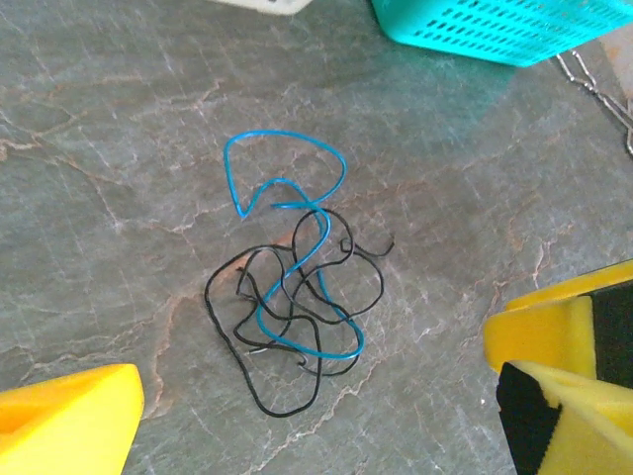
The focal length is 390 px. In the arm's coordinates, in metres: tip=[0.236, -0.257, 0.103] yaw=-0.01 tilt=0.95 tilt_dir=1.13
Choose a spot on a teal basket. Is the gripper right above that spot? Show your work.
Teal basket: pixel (508, 32)
Going straight down, the gripper lands at: (213, 387)
Gap right in the picture ≈ 0.195 m
Gap up in the picture ≈ 0.261 m
Picture right, in the arm's axes = (cos(yaw), sin(yaw)) = (cos(-0.01), sin(-0.01)) = (1.000, -0.010)
Picture up, in the arm's axes = (-sin(yaw), cos(yaw)) = (0.010, 1.000)
Move = gap right · picture right + gap up · picture up = 0.195 · (1.000, -0.010) + 0.261 · (0.010, 1.000) = (0.198, 0.259) m
New position = tip + move = (0.236, -0.257) + (0.198, 0.259) = (0.434, 0.002) m
Distance to move = √(0.198² + 0.259²) = 0.326 m
Lined up (within 0.02 m)? 0.326 ≥ 0.02, so no
